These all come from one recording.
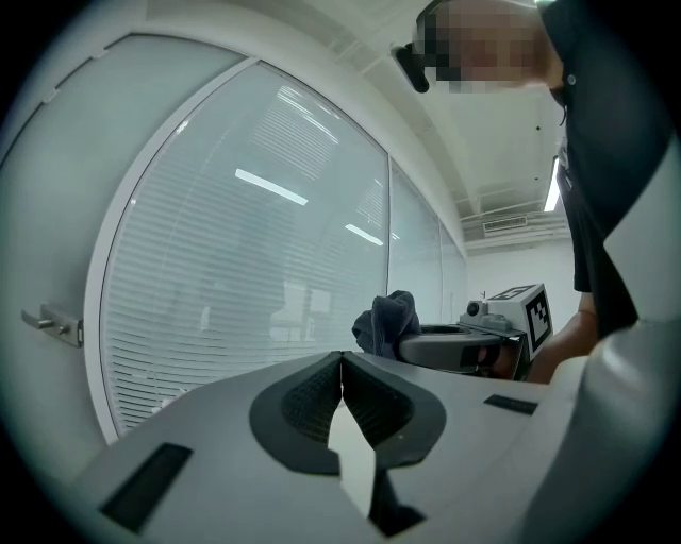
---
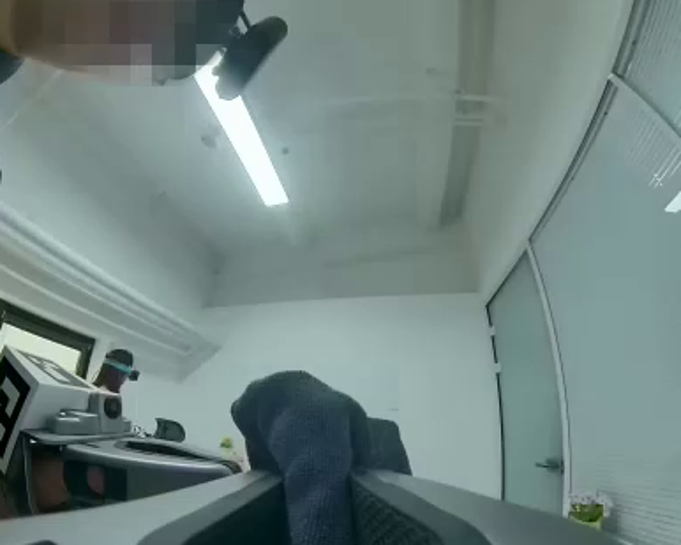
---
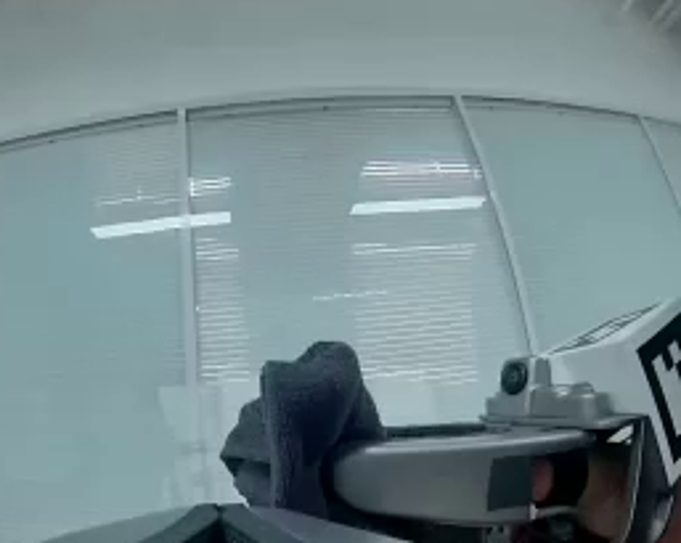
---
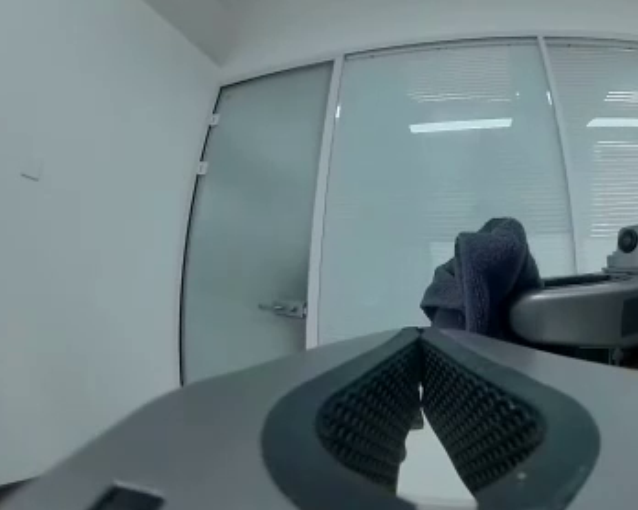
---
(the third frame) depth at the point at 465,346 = 48.8 in
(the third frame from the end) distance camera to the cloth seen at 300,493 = 3.0 in
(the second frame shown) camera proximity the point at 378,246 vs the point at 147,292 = the point at 147,292
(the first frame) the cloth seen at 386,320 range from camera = 4.9 in
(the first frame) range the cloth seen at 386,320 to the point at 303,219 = 20.7 in
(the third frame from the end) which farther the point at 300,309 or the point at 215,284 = the point at 215,284
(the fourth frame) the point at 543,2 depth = 28.8 in
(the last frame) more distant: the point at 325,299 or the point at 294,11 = the point at 294,11
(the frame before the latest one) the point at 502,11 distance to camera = 72.5 in
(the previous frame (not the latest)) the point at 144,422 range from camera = 38.8 in
